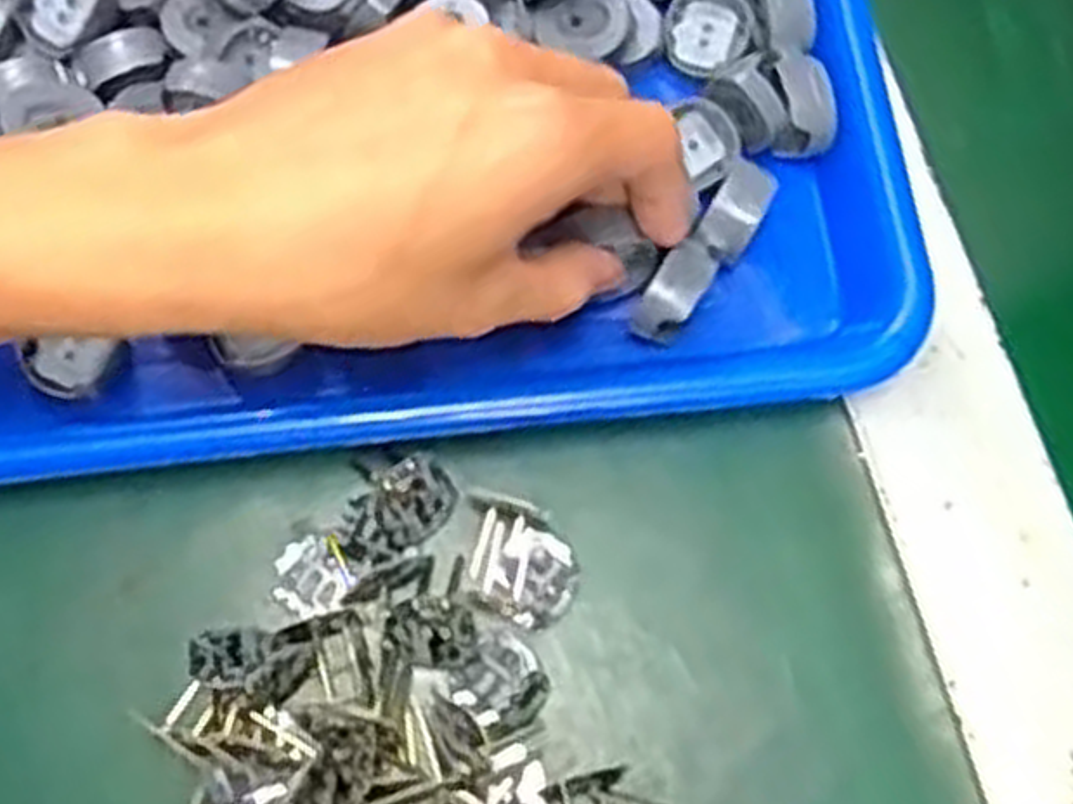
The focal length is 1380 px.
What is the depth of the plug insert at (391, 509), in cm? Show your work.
Opposite edges: (344, 509), (454, 509)
True size: about 3.0 cm
Size in pixels = 454 - 344 = 110 px
Distance from the camera = focal length * true size / size in pixels = 1380 * 3.0 / 110 = 37.6 cm
